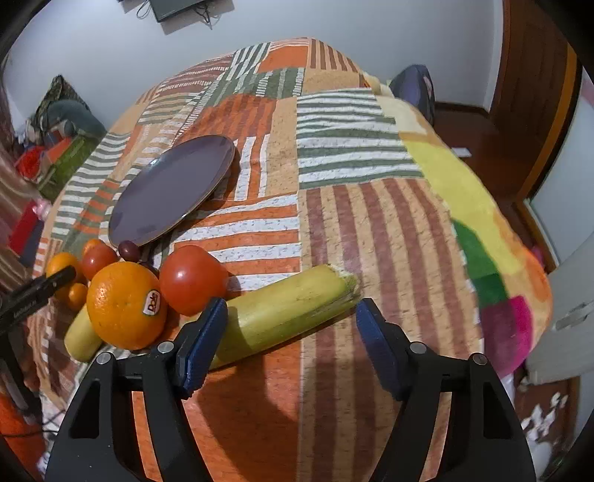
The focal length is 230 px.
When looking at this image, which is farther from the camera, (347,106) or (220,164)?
(347,106)

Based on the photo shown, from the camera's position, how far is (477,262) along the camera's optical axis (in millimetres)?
146

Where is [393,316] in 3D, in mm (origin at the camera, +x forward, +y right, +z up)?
(139, 69, -48)

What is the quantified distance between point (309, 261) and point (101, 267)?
0.204 meters

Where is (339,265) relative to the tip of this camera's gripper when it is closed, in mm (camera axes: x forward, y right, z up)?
(33, 34, 23)

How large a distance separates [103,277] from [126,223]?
0.139 meters

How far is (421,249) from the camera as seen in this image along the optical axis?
0.151 metres

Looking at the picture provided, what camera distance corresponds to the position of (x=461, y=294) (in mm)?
131

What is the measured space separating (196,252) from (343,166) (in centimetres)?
16.6

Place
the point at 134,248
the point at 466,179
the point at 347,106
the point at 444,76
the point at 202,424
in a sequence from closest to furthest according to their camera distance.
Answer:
the point at 202,424
the point at 134,248
the point at 466,179
the point at 347,106
the point at 444,76

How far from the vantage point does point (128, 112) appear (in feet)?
1.407

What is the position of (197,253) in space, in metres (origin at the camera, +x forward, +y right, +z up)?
(0.148, -0.064, -0.005)

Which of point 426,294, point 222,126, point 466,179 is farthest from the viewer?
point 222,126

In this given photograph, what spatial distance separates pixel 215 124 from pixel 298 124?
16.5cm

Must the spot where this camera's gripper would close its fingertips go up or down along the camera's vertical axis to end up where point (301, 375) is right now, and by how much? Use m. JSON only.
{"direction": "down", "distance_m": 0.040}

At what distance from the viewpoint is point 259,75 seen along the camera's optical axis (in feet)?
1.313

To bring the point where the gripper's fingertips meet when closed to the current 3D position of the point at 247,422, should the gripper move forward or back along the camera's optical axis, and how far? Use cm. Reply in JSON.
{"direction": "back", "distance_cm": 2.6}

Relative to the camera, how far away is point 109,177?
318mm

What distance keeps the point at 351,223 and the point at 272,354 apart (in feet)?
0.368

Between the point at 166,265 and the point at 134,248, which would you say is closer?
the point at 166,265

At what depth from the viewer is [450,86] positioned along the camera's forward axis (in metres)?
1.093

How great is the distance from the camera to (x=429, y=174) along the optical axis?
0.209m

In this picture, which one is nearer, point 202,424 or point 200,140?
point 202,424

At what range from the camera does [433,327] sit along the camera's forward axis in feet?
0.413

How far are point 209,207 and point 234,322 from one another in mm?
136

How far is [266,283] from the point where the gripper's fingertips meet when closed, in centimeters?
4.0

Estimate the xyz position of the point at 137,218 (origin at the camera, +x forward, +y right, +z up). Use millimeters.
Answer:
(238, -189, 34)
